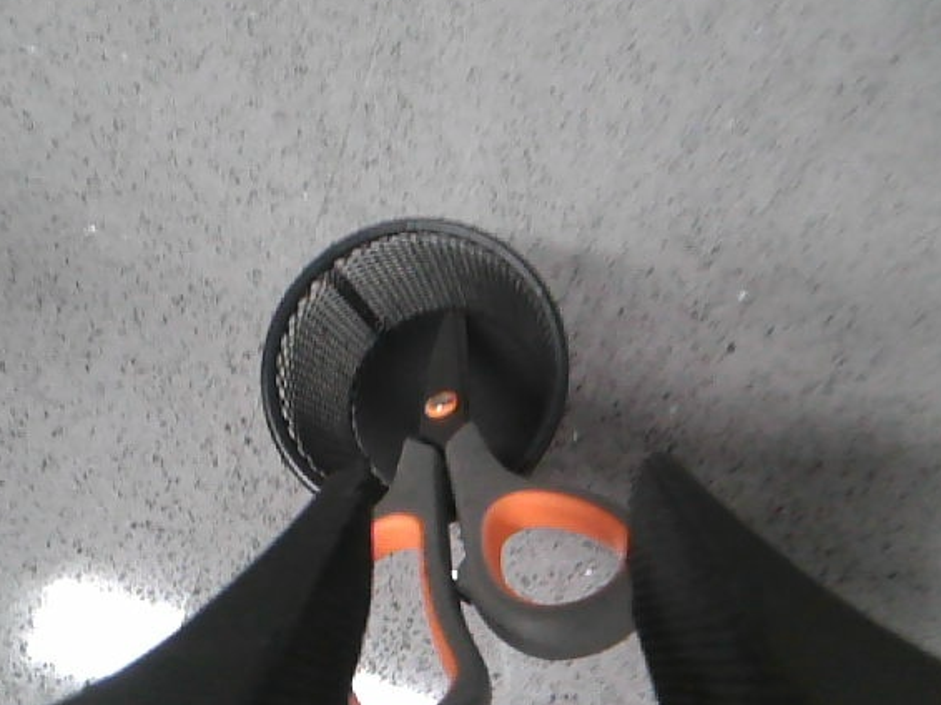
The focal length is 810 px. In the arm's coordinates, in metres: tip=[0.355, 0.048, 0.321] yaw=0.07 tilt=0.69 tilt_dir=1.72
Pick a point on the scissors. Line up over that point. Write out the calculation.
Scissors: at (448, 458)
Going straight down, the gripper lands at: (544, 556)
Gap right in the image ≈ -0.019 m
Gap up in the image ≈ 0.019 m
Image right, in the arm's axes = (cos(yaw), sin(yaw)) = (cos(0.07), sin(0.07)) = (0.998, 0.070)
Image up, in the arm's axes = (-sin(yaw), cos(yaw)) = (-0.070, 0.998)
Move = gap right * image right + gap up * image up = -0.019 * (0.998, 0.070) + 0.019 * (-0.070, 0.998) = (-0.020, 0.018) m
Target = tip + move = (0.355, 0.048) + (-0.020, 0.018) = (0.335, 0.066) m
Length of the move = sqrt((-0.020)^2 + 0.018^2) = 0.027 m
Lined up before the move (within 0.02 m)? 0.027 >= 0.02, so no
